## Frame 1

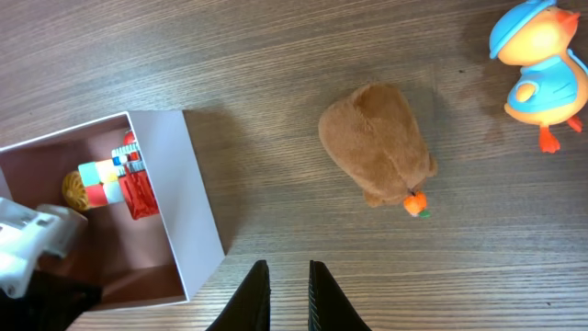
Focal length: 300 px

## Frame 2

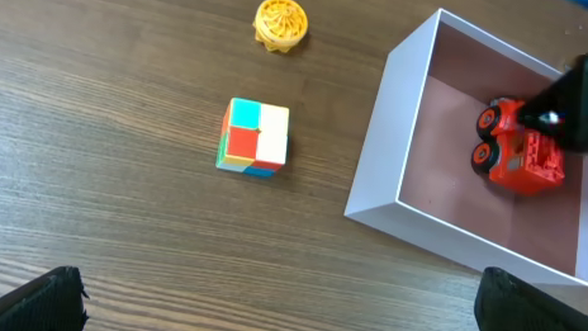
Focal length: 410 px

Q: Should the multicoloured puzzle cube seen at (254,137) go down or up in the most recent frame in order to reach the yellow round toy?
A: up
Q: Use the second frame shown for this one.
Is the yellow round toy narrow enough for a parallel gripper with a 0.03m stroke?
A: no
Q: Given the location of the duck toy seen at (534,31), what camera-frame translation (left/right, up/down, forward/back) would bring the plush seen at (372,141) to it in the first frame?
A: right by 0.127m / up by 0.086m / back by 0.002m
